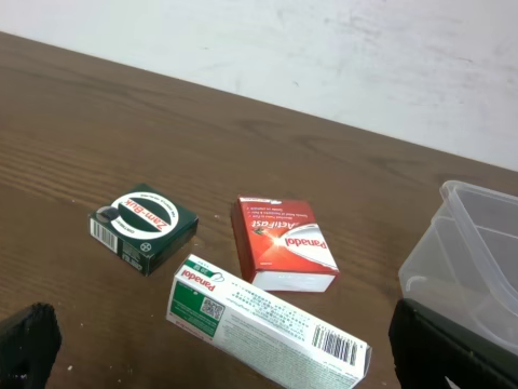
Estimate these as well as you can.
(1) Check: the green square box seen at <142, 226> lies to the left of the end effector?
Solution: yep
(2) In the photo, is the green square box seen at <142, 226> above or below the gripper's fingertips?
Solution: above
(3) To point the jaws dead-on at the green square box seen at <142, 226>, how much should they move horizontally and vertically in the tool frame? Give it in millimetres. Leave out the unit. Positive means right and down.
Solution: [-58, 73]
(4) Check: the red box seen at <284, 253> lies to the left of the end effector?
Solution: nope
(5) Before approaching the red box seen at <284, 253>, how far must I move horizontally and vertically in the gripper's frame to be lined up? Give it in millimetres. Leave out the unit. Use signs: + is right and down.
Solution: [54, 93]
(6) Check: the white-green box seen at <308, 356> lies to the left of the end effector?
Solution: nope
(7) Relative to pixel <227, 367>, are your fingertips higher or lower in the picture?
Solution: higher
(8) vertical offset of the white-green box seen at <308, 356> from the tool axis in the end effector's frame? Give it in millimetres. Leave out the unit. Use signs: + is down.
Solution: 96
